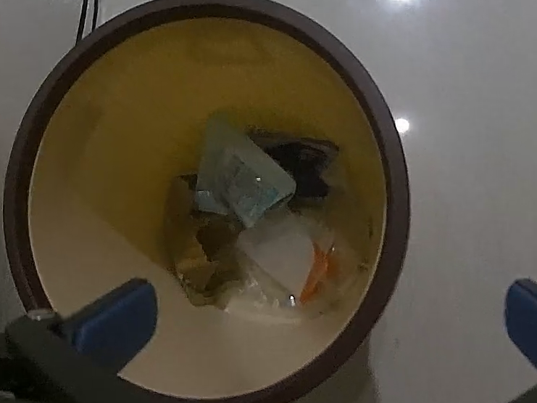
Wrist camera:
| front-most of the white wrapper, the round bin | The round bin. |
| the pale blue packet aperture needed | 3.2 in. |
